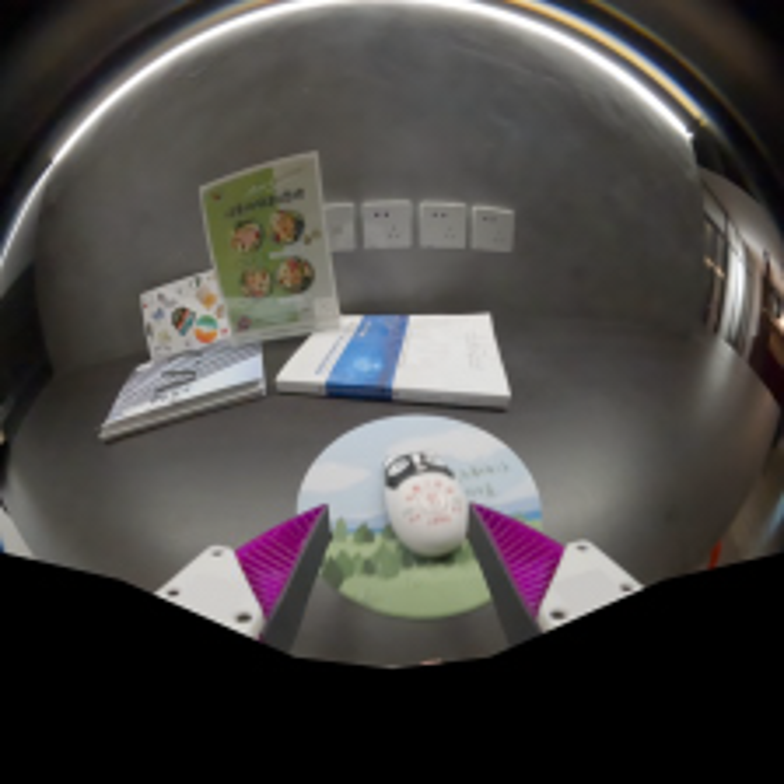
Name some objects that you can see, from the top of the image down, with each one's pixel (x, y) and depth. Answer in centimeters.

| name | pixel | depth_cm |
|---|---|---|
| white wall socket | [341, 218] | 48.6 |
| white wall socket | [386, 222] | 49.8 |
| white wall socket | [442, 225] | 50.9 |
| white wall socket | [491, 229] | 51.5 |
| green menu sign | [267, 239] | 42.5 |
| white patterned card | [190, 313] | 50.2 |
| white computer mouse | [425, 502] | 21.3 |
| round mouse pad | [365, 561] | 20.7 |

